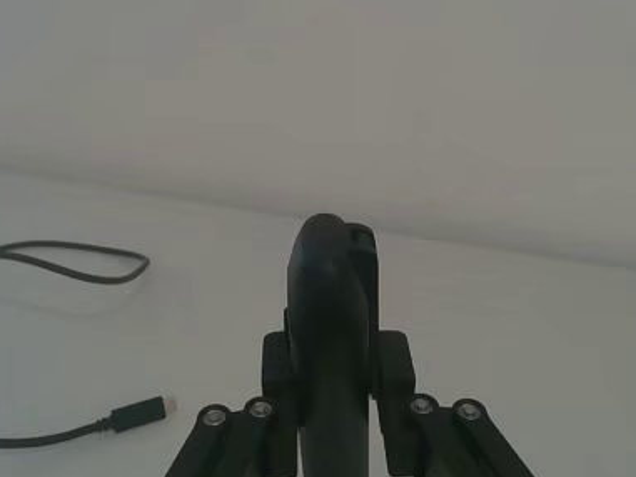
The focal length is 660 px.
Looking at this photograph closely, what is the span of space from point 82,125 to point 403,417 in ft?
2.034

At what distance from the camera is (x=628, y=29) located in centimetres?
49.7

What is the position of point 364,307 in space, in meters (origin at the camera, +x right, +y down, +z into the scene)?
(0.011, 0.016, 0.155)

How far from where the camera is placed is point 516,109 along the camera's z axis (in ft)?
1.815

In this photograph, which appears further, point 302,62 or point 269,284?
point 302,62

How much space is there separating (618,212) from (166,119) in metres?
0.434

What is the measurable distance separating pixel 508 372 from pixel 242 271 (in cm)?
22.5

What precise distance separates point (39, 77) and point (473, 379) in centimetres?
53.6

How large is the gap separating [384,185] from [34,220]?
1.089 ft

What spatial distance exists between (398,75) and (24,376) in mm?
378

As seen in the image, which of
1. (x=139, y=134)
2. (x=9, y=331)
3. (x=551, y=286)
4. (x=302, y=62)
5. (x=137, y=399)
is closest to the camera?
(x=137, y=399)

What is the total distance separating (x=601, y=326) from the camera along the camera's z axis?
478mm

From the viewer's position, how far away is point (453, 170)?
595mm

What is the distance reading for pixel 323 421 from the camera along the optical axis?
160mm

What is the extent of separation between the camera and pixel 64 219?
24.16 inches

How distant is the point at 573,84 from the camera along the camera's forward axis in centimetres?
52.9

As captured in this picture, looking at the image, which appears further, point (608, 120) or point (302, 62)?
point (302, 62)

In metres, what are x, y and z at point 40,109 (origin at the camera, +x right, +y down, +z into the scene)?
(-0.299, -0.140, 0.696)

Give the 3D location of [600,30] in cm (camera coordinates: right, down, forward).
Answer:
(21.9, -16.1, 50.3)

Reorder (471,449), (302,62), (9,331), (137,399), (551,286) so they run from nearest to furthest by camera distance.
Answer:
(471,449), (137,399), (9,331), (551,286), (302,62)

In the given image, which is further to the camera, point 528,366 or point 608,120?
point 608,120

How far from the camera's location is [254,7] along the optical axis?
58.1cm

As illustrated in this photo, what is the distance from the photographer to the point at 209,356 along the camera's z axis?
44.4cm
